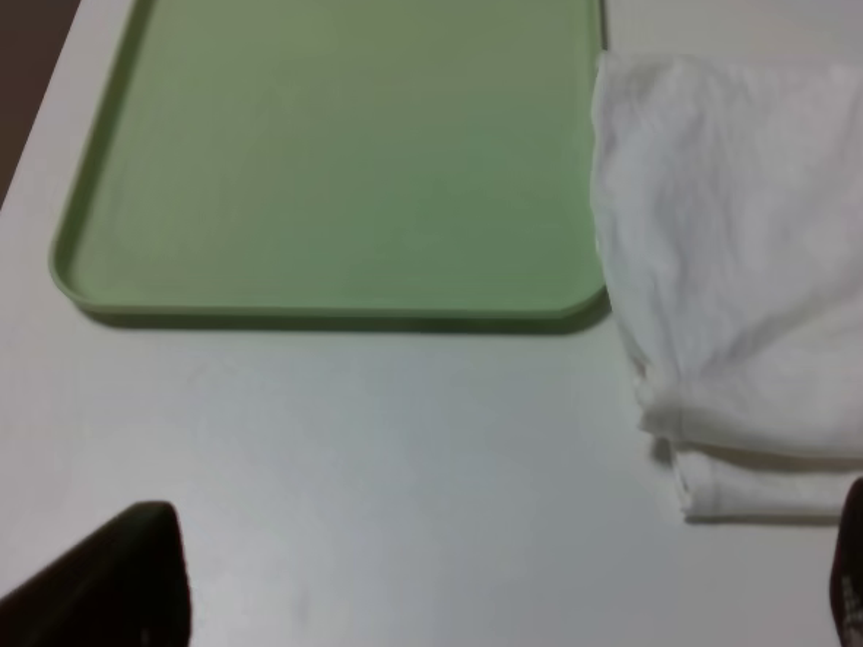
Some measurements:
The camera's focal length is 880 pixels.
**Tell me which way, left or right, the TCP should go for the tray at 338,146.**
Left

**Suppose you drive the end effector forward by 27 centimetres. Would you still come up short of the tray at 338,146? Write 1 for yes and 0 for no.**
1

